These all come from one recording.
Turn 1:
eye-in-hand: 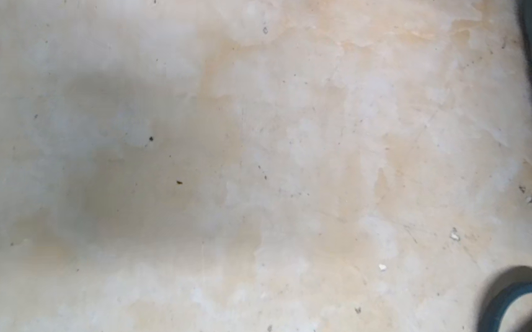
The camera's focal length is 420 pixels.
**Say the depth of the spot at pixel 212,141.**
approximately 19.4 cm

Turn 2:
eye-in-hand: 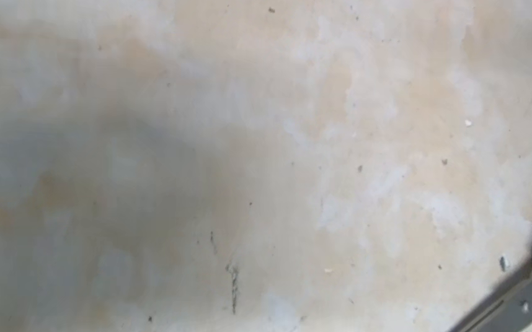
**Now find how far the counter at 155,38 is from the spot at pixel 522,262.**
approximately 19.0 cm

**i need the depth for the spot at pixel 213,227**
approximately 15.5 cm

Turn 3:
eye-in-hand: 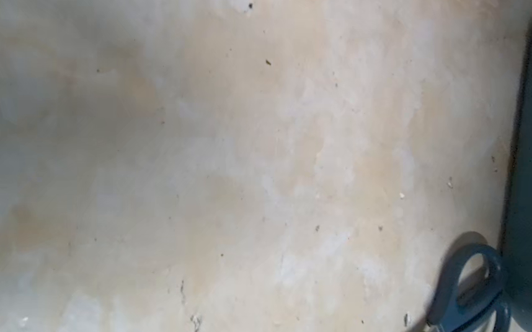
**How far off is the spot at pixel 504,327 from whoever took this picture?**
approximately 27.8 cm

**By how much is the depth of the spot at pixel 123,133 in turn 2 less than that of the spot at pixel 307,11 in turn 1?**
7.7 cm

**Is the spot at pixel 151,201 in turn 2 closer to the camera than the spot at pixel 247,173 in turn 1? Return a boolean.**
true

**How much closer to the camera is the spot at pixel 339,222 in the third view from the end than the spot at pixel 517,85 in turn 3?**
10.3 cm

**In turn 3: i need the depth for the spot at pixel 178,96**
approximately 15.0 cm

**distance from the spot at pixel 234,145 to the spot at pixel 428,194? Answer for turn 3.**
approximately 13.2 cm

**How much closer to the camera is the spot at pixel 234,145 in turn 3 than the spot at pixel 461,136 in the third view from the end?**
7.6 cm

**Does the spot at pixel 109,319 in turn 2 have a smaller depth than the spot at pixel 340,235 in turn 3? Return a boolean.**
true

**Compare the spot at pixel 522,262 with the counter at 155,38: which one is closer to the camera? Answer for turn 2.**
the counter at 155,38

